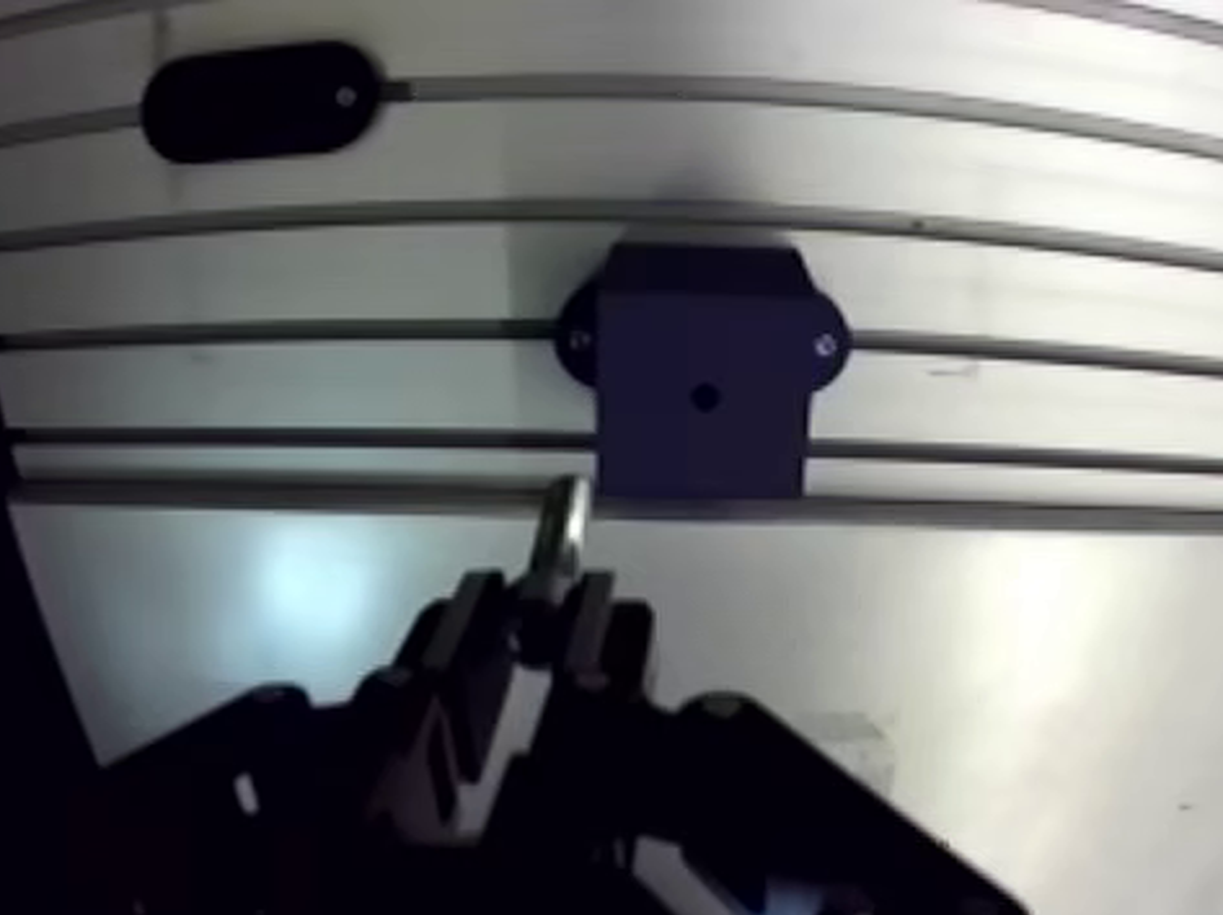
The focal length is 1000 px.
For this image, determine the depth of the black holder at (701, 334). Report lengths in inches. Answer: 12.9 in
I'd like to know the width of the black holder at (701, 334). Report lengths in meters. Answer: 0.109 m
